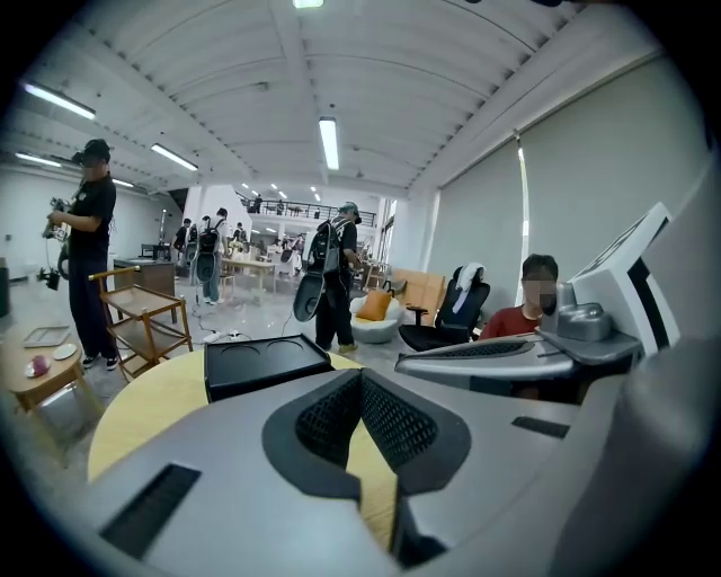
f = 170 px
Find the distance between the container at (x=270, y=363) and the camera.
approximately 0.31 m
Say whether point (x=379, y=318) sits closer to the lens than point (x=282, y=349) does.
no
Now find how far point (x=210, y=355) is from the container at (x=270, y=363).
approximately 0.13 m
How far from the camera would you say point (x=406, y=192) is?
approximately 3.84 m
Find the distance between point (x=445, y=215) and the camera.
approximately 2.67 m
Guess how far point (x=468, y=180) is from the lens.
approximately 2.08 m
Depth reading at point (x=255, y=318)?
approximately 2.39 m
Camera distance of point (x=210, y=355)?
approximately 0.27 m
